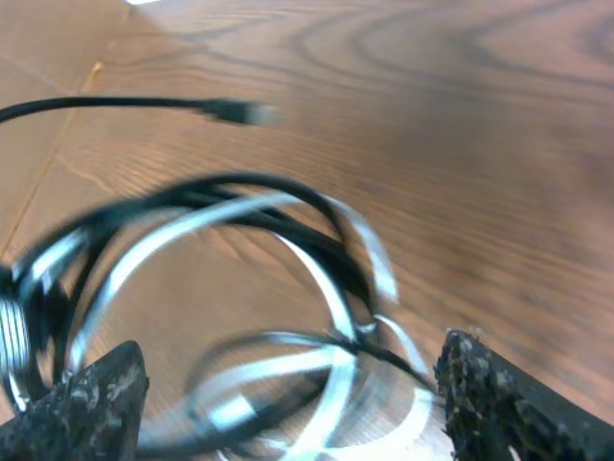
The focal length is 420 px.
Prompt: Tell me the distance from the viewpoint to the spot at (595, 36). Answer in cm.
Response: 29.5 centimeters.

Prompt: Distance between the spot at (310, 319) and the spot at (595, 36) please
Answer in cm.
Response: 28.9 centimeters.

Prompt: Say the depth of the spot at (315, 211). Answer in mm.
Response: 377 millimeters.

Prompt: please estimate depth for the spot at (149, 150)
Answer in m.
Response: 0.577 meters.

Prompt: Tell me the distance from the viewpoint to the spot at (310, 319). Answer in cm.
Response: 34.4 centimeters.

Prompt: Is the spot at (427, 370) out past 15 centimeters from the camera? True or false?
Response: True.

